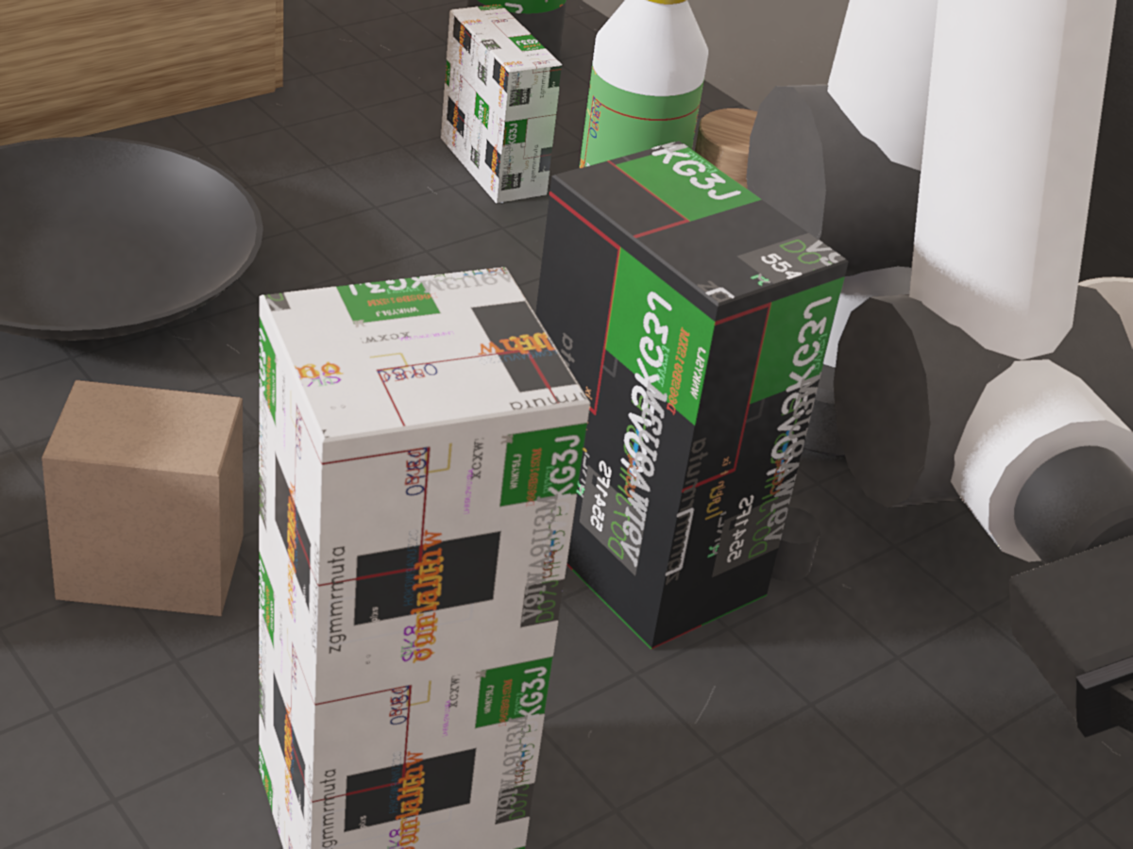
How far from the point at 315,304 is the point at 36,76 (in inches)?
19.23

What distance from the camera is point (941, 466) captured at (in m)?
0.660

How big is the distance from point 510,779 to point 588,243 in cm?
19.6

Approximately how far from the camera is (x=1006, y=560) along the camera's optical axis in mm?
747

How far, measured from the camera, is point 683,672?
0.674 metres

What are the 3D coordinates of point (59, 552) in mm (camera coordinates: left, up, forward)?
(189, -48, 652)

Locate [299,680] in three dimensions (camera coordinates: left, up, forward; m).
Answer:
(0.079, -0.076, 0.517)

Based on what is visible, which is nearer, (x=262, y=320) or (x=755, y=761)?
(x=262, y=320)

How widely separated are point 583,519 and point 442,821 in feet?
0.554

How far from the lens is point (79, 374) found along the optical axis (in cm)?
77.9

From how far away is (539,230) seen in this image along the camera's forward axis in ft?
3.013

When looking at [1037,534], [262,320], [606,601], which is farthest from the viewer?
[606,601]

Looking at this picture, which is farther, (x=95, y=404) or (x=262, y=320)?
(x=95, y=404)

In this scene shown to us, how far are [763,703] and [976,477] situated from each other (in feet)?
0.385

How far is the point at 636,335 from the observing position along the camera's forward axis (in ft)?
2.050

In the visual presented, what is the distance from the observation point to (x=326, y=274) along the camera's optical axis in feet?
2.835

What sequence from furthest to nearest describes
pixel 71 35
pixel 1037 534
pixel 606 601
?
1. pixel 71 35
2. pixel 606 601
3. pixel 1037 534

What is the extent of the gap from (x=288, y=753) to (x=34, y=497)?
0.218m

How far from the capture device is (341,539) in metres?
0.465

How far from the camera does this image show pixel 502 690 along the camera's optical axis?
52.7cm

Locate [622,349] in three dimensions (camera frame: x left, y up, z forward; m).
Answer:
(-0.020, 0.027, 0.635)

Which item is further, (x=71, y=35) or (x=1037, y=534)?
(x=71, y=35)

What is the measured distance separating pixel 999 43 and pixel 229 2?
1.590 ft
